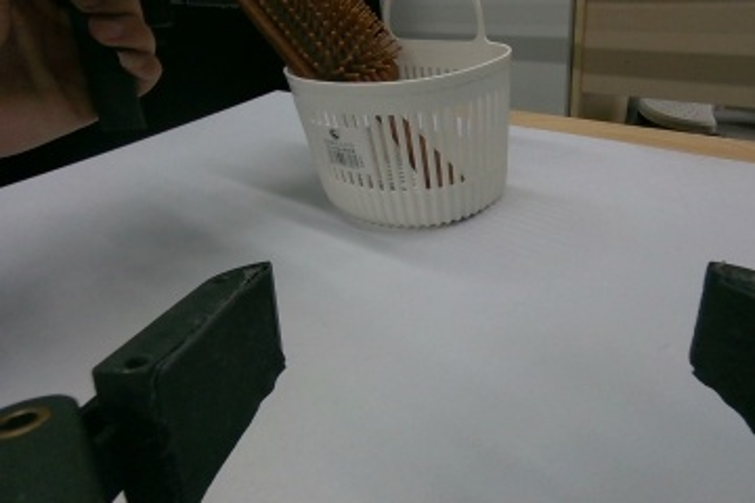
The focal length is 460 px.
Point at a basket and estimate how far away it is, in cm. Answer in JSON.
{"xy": [405, 137], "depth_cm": 27.4}
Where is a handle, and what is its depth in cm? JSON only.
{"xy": [479, 26], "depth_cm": 30.8}
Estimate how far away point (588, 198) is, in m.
0.331
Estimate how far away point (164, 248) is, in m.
0.327
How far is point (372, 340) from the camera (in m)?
0.233
